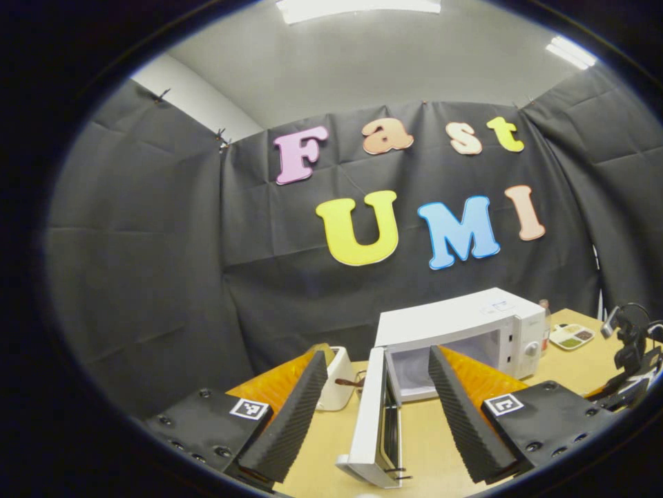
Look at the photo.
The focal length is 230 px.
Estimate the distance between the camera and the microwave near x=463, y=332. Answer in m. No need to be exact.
0.40
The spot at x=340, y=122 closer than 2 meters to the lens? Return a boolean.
true
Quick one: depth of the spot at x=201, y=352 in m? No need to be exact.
0.67
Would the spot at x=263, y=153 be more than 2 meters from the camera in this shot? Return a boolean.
false
